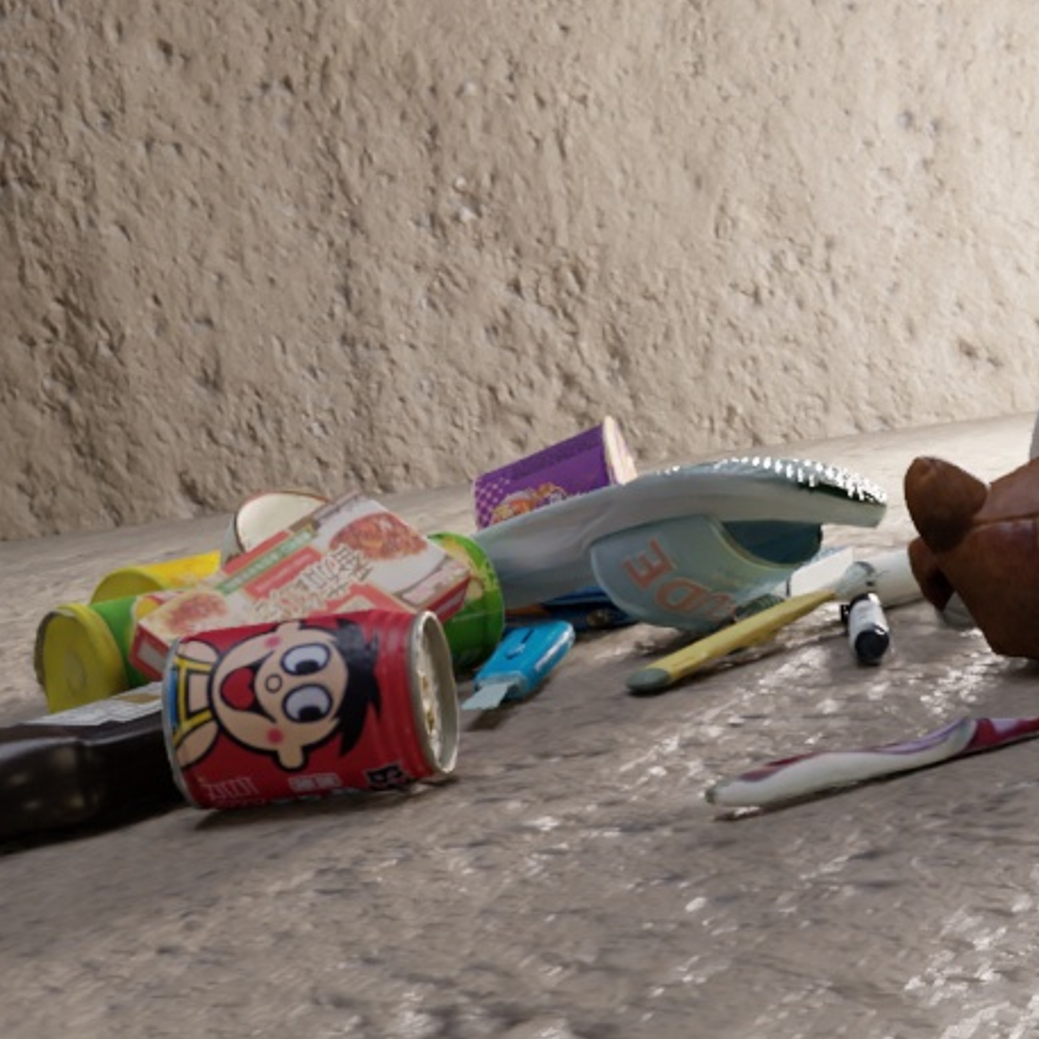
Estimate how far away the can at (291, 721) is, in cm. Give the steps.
Edge pixels: (164, 726), (456, 689)
Actual size parallel to the image plane ≈ 10.7 cm
Size in pixels = sqrt((456 - 164)^2 + (726 - 689)^2) = 294 px
Focal length ≈ 2090 px
Distance = focal length * actual size / size in pixels = 2090 * 10.7 / 294 = 76.1 cm
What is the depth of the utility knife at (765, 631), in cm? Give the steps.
Edge pixels: (626, 684), (876, 575)
Actual size parallel to the image plane ≈ 12.5 cm
Size in pixels = sqrt((876 - 626)^2 + (684 - 575)^2) = 273 px
Distance = focal length * actual size / size in pixels = 2090 * 12.5 / 273 = 95.7 cm
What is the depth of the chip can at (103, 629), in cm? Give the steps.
Edge pixels: (34, 644), (501, 594)
Actual size parallel to the image plane ≈ 22.1 cm
Size in pixels = sqrt((501 - 34)^2 + (644 - 594)^2) = 470 px
Distance = focal length * actual size / size in pixels = 2090 * 22.1 / 470 = 98.3 cm
